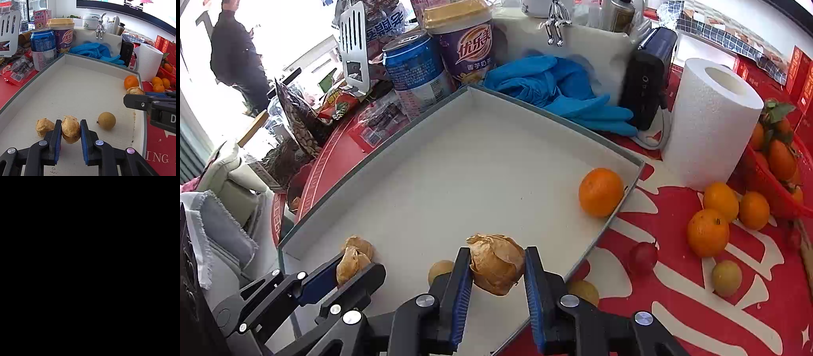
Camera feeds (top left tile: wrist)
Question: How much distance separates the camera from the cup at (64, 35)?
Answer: 247 millimetres

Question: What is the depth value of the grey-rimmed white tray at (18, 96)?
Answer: 149 millimetres

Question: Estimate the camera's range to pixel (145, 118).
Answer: 142 millimetres

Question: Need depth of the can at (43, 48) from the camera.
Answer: 214 millimetres

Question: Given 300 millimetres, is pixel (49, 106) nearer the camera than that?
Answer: yes

